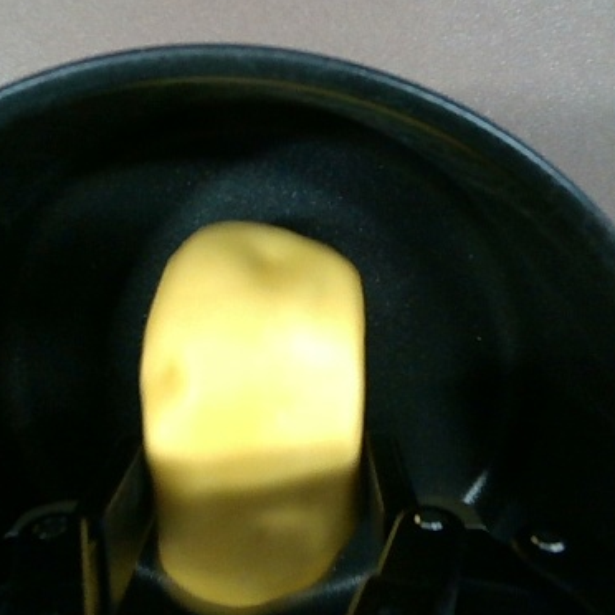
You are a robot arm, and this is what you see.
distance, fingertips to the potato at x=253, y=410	0.038 metres
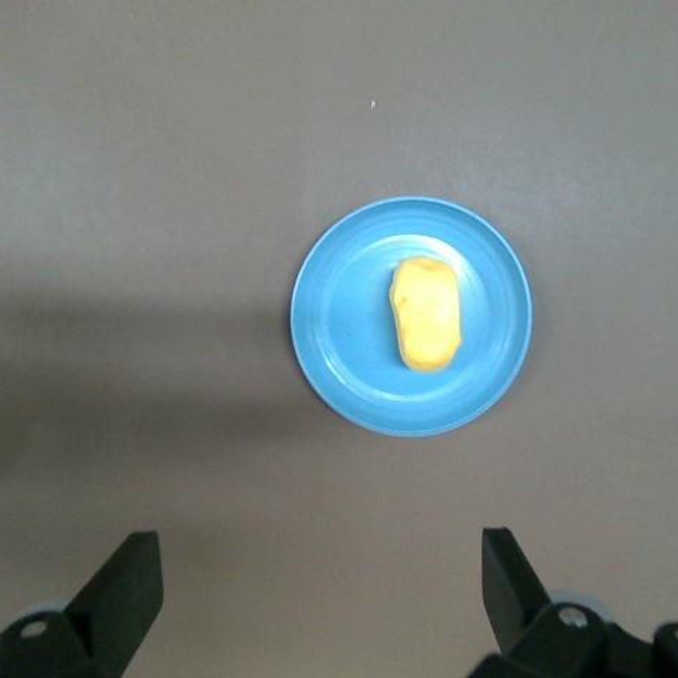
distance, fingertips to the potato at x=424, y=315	0.275 metres
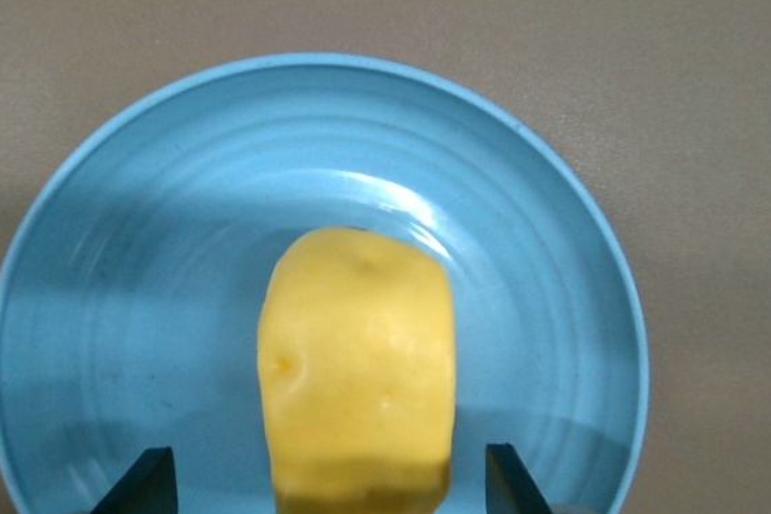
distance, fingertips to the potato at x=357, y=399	0.045 metres
